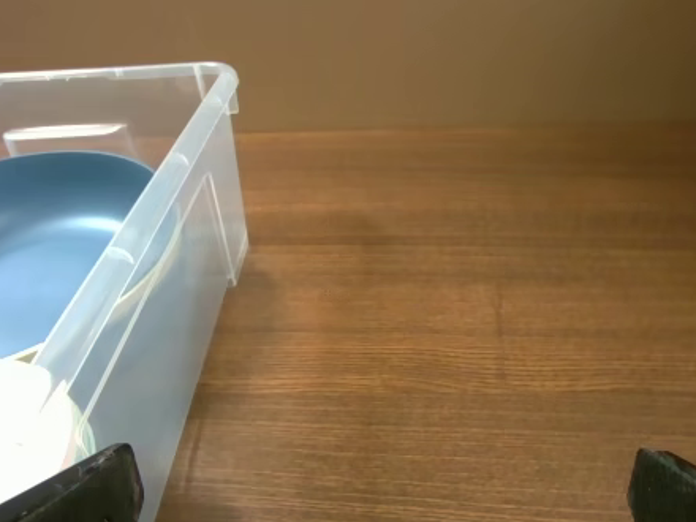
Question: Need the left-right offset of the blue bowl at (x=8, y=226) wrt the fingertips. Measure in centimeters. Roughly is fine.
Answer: left: 28

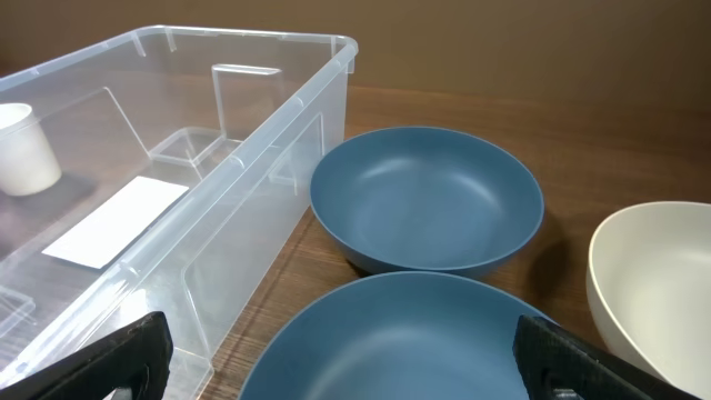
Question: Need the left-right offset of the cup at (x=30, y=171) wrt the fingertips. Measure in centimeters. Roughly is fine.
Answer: left: 30

